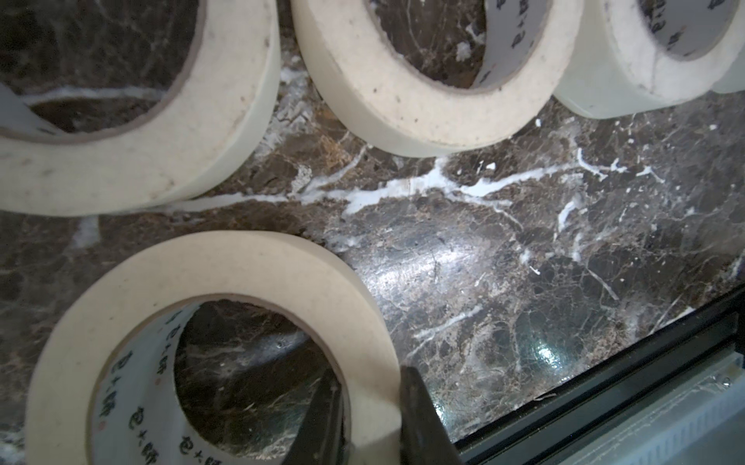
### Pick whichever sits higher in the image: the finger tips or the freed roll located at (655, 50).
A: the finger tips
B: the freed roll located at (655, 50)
B

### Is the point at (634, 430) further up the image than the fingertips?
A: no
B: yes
A

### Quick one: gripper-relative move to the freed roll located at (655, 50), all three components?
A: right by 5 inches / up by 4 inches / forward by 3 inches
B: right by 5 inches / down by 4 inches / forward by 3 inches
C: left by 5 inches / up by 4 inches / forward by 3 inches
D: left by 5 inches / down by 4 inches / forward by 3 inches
A

